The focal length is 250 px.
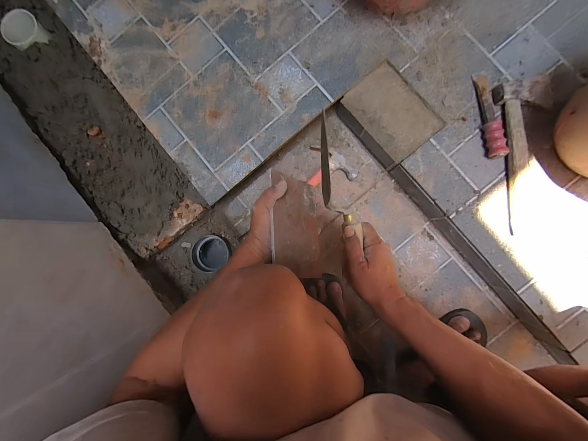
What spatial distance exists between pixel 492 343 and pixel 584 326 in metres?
0.16

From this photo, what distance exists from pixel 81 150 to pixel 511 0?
1.03 meters

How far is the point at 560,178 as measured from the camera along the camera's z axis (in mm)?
498

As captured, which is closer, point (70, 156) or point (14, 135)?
point (14, 135)

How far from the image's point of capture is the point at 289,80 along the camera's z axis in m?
0.56

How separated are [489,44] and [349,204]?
0.44 meters

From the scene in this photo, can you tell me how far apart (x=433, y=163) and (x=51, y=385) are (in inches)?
27.56

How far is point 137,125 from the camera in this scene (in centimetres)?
59.8

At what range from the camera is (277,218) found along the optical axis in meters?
0.43

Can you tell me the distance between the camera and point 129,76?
590 mm

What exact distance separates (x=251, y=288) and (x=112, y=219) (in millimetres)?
533

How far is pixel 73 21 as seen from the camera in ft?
1.98

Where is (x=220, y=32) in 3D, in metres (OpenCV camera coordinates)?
(-0.170, -0.434, 0.576)

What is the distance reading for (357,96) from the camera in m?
0.55

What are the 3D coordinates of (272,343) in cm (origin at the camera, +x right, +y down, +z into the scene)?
(-1.8, 10.2, 20.7)

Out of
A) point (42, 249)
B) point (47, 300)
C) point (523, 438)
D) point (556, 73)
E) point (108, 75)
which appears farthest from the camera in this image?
point (108, 75)

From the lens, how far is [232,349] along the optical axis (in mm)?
200

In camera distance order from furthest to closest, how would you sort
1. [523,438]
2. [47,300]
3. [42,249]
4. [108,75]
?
[108,75] → [42,249] → [47,300] → [523,438]

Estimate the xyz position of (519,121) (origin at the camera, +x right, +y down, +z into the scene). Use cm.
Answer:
(44.0, -19.4, 48.8)

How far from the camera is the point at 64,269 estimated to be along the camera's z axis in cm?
39.9

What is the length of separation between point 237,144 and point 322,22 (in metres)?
0.33

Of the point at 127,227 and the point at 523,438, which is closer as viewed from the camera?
the point at 523,438

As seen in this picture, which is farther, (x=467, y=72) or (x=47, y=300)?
(x=467, y=72)
